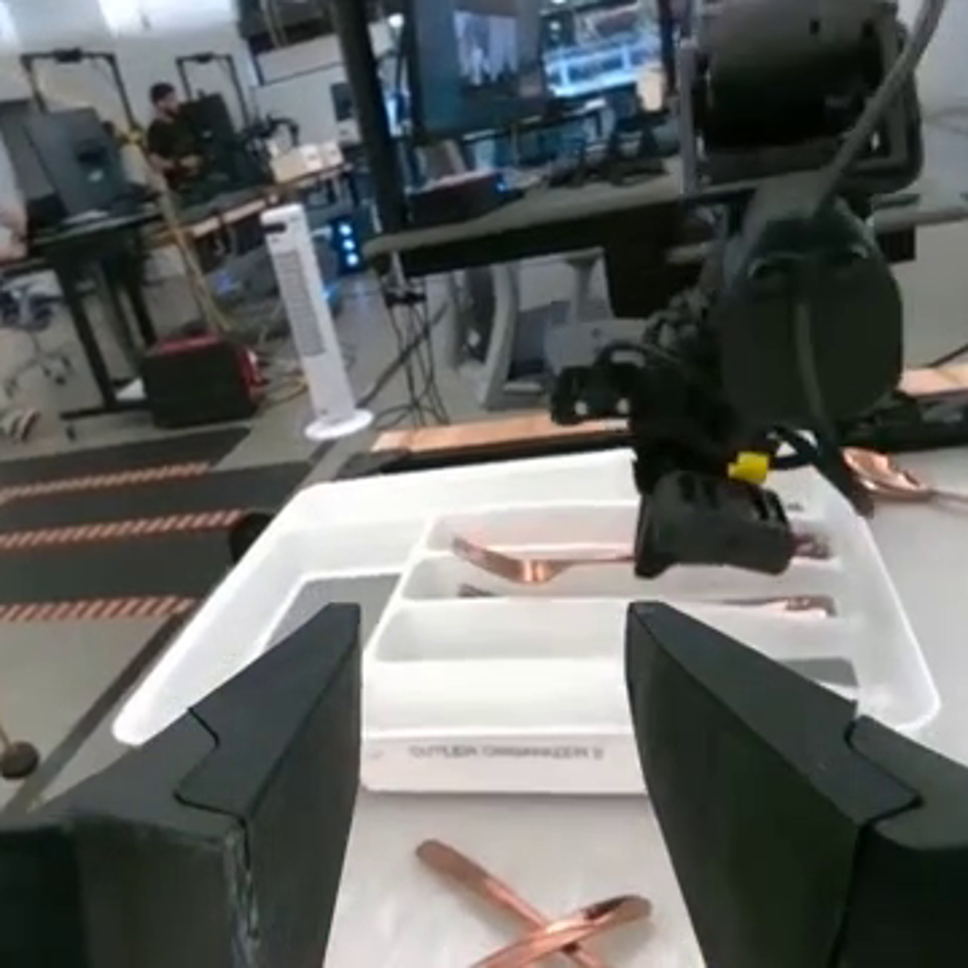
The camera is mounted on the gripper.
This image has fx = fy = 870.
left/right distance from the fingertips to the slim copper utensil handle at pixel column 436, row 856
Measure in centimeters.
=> Roughly 0.8 centimeters to the left.
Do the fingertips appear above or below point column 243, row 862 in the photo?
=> The fingertips appear above point column 243, row 862 in the photo.
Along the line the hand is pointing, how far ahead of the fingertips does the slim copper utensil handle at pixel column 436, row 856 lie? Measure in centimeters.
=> Approx. 21.1 centimeters.
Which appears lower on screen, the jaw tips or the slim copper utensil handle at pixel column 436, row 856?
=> The slim copper utensil handle at pixel column 436, row 856 is lower in the image.
